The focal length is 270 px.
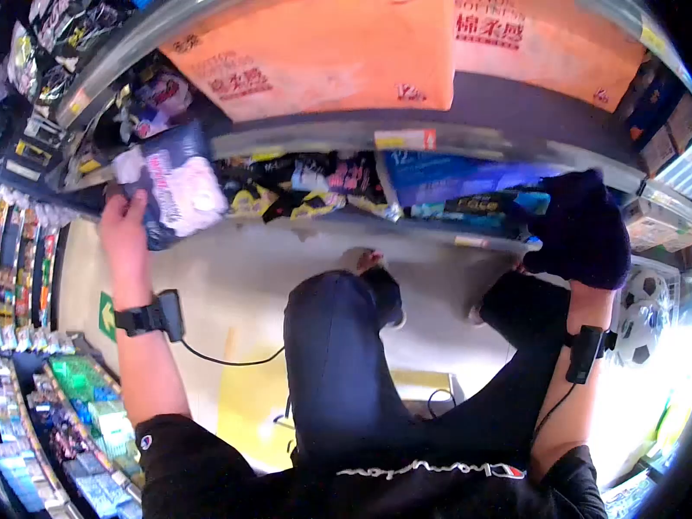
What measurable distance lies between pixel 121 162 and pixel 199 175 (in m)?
0.123

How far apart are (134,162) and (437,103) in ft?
1.451

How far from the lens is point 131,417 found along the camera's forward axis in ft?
0.699

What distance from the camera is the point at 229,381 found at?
3.033ft

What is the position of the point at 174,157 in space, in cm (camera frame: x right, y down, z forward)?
(-22.7, -13.6, 28.0)

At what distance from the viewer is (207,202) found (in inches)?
12.73

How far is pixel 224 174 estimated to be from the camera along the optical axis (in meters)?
0.623

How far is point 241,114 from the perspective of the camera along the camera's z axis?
41.5 cm

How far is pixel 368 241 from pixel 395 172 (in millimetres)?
457

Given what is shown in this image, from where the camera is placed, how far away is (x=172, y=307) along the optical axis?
0.923 ft

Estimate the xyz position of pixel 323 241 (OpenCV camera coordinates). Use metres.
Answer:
(-0.080, -0.066, 0.940)

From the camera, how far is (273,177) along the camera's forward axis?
2.055ft

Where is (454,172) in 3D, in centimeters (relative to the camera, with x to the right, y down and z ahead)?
(18.5, -14.3, 40.1)

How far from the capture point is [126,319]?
23.1cm

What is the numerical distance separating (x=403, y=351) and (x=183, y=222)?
814mm

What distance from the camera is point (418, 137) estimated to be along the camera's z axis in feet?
1.168
